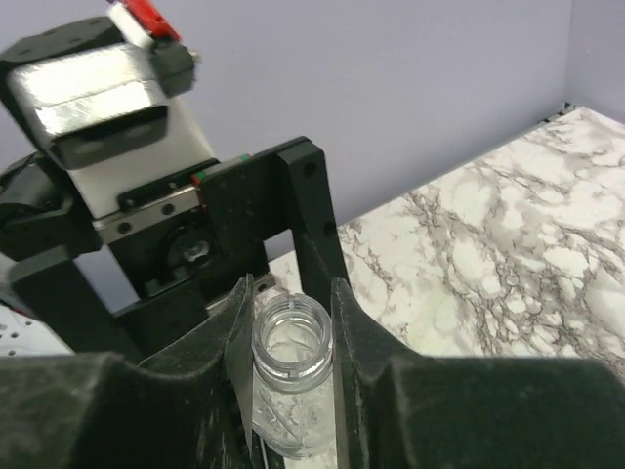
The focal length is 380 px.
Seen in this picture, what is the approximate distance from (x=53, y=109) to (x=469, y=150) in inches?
29.67

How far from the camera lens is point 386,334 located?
0.089 meters

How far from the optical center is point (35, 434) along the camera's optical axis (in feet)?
0.101

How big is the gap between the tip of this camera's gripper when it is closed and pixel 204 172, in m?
0.070

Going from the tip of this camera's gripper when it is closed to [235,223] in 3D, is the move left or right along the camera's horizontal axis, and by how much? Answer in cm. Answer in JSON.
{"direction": "left", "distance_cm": 3.4}

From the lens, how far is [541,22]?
63.5 centimetres

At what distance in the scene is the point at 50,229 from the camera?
0.174 meters

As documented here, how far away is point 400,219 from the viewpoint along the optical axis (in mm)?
683

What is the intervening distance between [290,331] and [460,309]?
44.8cm

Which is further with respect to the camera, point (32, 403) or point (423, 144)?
point (423, 144)

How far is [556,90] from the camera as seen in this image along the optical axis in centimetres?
72.7

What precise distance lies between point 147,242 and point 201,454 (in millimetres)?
134

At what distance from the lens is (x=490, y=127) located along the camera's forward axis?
0.734 meters

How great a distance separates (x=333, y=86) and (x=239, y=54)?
0.493 ft

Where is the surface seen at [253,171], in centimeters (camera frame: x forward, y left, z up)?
(18.2, 2.9, 3.1)

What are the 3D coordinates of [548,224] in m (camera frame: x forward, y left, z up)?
(0.566, -0.347, 0.019)

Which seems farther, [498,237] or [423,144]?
[423,144]

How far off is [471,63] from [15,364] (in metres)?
0.739

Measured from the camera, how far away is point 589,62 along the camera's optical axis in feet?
2.148

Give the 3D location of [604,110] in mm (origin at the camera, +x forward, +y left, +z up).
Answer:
(673, -514, 225)

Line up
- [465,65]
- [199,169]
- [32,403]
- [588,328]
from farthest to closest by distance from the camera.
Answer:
[465,65] > [588,328] > [199,169] > [32,403]

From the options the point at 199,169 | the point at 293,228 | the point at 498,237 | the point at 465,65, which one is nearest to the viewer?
the point at 199,169

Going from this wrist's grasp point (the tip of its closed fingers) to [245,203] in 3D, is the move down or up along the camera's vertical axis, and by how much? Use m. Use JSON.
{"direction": "up", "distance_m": 0.036}

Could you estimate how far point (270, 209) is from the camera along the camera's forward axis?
0.654 feet

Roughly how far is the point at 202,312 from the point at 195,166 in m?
0.079

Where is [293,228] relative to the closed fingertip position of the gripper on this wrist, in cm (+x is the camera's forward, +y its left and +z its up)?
(5.3, 0.6, 2.4)

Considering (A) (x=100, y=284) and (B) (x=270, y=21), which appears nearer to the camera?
(B) (x=270, y=21)
